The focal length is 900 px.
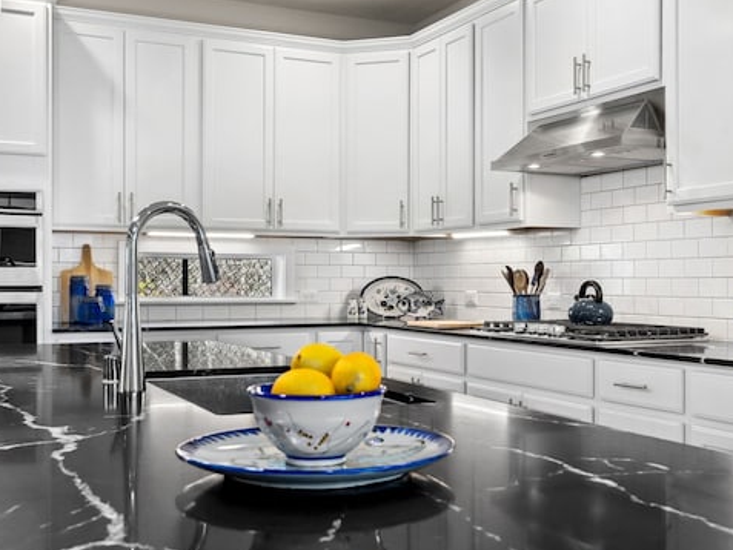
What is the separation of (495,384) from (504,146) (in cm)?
130

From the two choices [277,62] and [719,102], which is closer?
[719,102]

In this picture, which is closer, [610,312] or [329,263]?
[610,312]

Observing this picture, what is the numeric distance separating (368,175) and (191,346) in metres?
2.35

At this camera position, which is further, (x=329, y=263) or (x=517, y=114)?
(x=329, y=263)

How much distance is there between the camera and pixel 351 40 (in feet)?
19.2

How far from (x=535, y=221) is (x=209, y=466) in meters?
3.56

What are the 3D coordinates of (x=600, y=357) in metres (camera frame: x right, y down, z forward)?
(0.85, 0.30, 3.27)

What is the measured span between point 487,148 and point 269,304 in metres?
1.80

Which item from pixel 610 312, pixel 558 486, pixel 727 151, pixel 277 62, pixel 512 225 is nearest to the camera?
pixel 558 486

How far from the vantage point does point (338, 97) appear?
549 cm

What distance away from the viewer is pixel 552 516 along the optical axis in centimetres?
88

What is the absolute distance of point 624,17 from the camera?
3.69 m

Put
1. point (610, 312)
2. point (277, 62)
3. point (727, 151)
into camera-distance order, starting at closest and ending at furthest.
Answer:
point (727, 151) < point (610, 312) < point (277, 62)

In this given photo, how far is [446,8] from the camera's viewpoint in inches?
228

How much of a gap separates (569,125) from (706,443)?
1677 mm

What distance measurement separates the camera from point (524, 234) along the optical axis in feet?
16.0

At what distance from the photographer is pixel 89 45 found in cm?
496

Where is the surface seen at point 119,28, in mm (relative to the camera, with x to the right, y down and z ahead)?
(-1350, -1348, 5036)

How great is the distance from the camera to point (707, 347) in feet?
10.6

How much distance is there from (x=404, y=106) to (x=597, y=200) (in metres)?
1.47

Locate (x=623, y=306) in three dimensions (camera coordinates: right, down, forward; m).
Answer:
(1.21, 0.15, 4.22)

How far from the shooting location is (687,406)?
2891 millimetres
